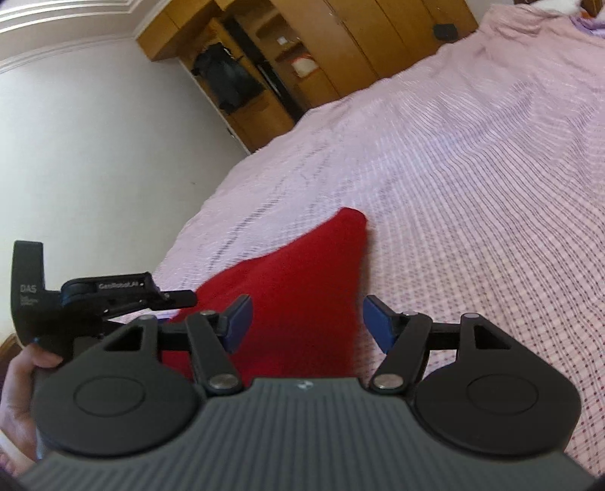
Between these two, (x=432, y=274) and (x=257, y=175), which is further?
(x=257, y=175)

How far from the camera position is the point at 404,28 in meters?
1.837

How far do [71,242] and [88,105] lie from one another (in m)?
1.186

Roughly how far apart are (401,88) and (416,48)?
165.9cm

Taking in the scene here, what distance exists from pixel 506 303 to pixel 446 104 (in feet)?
1.547

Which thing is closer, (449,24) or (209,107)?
(449,24)

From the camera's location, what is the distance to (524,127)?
29.7cm

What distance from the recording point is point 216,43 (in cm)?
241.7

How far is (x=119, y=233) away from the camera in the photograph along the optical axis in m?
1.683

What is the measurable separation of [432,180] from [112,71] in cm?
297.1

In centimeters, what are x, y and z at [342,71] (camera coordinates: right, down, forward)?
(30.8, -145.7, 220.8)

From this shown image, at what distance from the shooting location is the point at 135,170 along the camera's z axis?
1.944 metres

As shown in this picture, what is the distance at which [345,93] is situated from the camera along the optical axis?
91.99 inches

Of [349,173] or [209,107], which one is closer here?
[349,173]

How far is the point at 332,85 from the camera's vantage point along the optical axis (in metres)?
2.371

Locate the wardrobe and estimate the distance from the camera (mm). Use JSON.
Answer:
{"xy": [303, 57], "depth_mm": 2324}

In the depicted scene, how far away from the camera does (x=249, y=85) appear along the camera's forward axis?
2.559m

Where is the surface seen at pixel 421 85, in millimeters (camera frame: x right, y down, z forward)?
(350, -461, 736)
